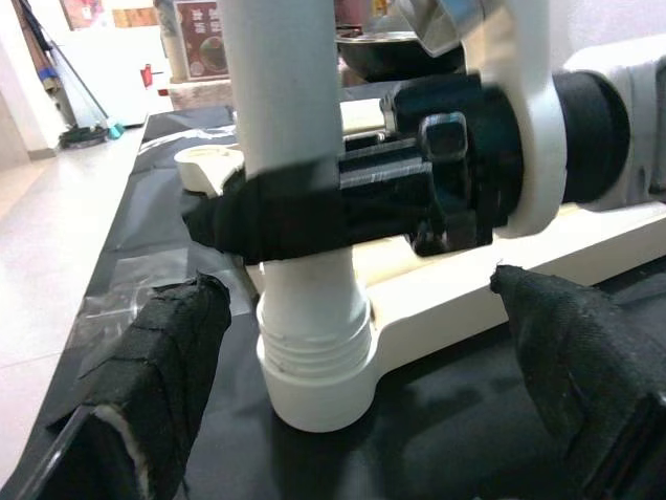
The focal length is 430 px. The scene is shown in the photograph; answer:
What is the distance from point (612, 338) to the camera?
65mm

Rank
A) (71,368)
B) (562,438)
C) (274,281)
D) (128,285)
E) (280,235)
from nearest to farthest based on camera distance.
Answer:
(562,438), (280,235), (274,281), (71,368), (128,285)

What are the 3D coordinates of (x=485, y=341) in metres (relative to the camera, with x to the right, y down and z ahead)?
(0.082, 0.050, 0.231)

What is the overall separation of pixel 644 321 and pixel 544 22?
20.3 cm

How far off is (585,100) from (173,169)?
1.548 ft

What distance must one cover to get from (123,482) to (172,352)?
0.77 inches

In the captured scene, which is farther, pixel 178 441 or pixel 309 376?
pixel 309 376

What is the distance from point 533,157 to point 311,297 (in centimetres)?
8.7

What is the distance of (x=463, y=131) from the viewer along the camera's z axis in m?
0.11

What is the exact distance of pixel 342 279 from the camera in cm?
16.1

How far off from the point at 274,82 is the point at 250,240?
0.05 m

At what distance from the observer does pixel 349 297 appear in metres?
0.17

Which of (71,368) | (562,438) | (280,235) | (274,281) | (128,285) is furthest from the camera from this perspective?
(128,285)

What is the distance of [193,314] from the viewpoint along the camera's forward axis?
0.268 feet

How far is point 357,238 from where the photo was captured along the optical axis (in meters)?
0.12

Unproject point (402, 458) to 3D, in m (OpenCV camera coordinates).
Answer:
(0.029, 0.089, 0.180)

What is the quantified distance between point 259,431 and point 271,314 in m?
0.07

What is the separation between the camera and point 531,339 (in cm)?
8.6

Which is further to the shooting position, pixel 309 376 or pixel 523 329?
pixel 309 376

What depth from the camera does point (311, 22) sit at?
11.7cm

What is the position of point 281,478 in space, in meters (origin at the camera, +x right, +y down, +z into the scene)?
(-0.022, 0.095, 0.177)

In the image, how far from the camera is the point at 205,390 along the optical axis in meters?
0.09

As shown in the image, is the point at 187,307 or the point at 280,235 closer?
the point at 187,307
